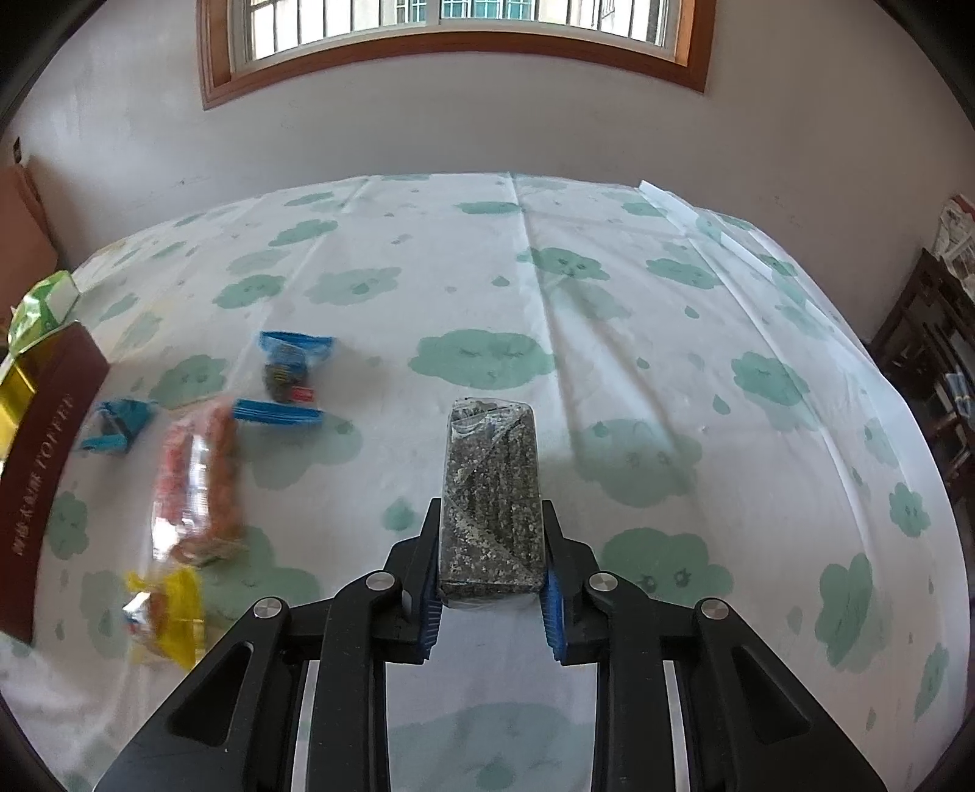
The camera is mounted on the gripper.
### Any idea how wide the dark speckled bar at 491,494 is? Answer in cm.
Approximately 2.6 cm.

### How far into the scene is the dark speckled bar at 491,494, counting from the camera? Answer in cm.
I'd say 9.7 cm.

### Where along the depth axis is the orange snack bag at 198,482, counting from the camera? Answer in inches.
Roughly 4.5 in.

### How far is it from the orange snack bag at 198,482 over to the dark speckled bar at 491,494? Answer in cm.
They're about 11.7 cm apart.

